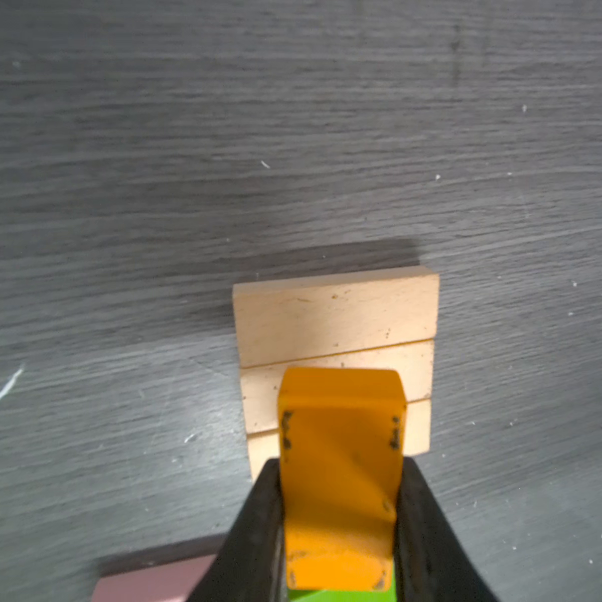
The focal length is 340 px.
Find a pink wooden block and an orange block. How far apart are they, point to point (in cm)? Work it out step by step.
Pink wooden block: at (179, 575), depth ≈ 13.6 cm
Orange block: at (339, 408), depth ≈ 7.3 cm
Difference in the image plane ≈ 10.7 cm
Depth difference = 13.6 - 7.3 = 6.3 cm
Total distance = √(difference in the image plane² + depth difference²) = √(10.7² + 6.3²) = 12.4 cm
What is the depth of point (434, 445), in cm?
16.5
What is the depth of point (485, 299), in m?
0.152
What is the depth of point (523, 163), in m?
0.140
